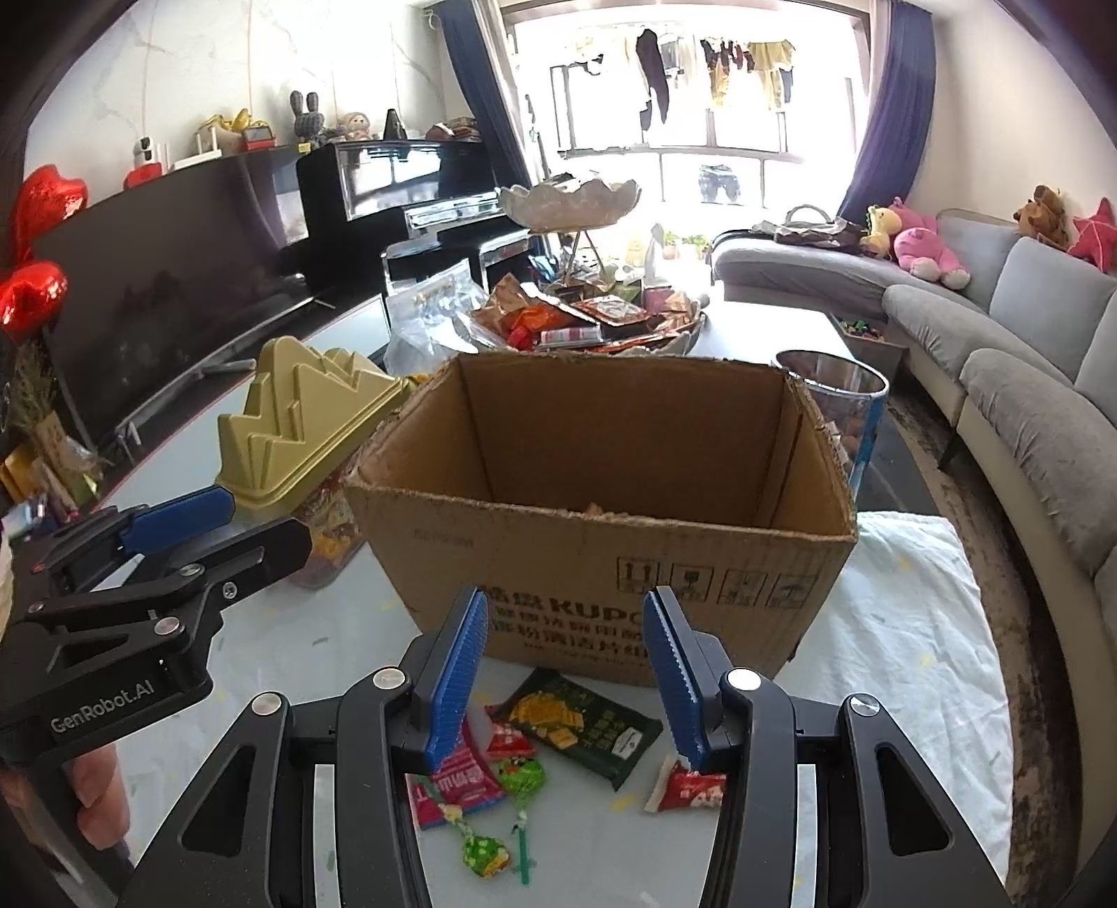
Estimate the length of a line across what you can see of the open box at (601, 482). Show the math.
Actual size ≈ 19.9 cm
Opposite edges: (591, 677), (609, 356)
Apparent size = √((609 - 591)² + (677 - 356)²) = 322 px
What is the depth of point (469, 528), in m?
0.175
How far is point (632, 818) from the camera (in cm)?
17.7
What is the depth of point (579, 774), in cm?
20.2
